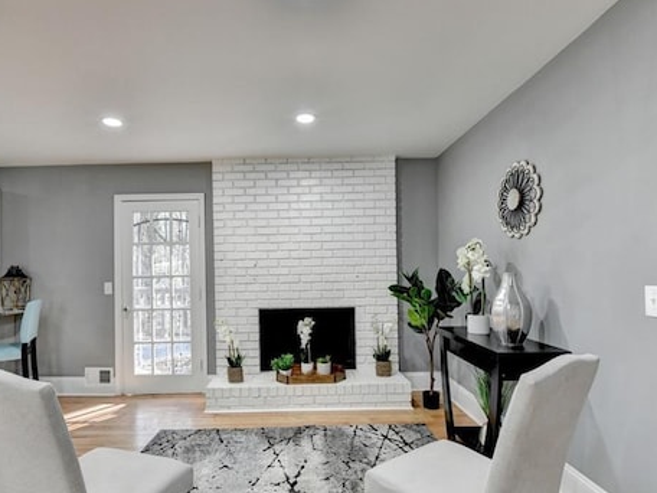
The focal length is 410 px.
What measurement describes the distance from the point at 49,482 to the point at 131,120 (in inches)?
100

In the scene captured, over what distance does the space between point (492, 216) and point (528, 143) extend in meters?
0.63

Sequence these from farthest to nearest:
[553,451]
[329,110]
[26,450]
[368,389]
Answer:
[368,389] → [329,110] → [553,451] → [26,450]

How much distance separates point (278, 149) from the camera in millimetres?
3807

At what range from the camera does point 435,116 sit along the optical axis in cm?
314

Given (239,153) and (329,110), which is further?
(239,153)

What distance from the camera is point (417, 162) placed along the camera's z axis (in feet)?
14.3

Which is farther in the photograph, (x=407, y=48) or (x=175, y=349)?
(x=175, y=349)

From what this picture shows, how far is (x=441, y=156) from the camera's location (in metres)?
4.20

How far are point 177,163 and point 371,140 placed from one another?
202 cm

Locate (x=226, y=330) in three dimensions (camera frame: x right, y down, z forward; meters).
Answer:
(-0.99, 0.82, 3.82)

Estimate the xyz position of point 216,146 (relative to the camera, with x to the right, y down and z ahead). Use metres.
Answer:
(-1.02, -0.90, 3.65)

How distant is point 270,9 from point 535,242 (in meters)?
1.93

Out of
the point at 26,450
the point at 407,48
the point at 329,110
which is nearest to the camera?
the point at 26,450

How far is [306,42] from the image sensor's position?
2044mm

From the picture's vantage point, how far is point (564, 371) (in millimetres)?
1239

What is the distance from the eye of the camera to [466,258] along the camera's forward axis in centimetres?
279

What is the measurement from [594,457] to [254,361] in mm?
2865

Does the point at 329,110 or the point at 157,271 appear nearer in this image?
the point at 329,110

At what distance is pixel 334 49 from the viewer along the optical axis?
2.13m

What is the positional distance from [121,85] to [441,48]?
5.99 ft

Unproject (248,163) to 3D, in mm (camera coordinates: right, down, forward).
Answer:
(-820, -831, 4118)

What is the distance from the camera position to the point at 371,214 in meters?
4.19
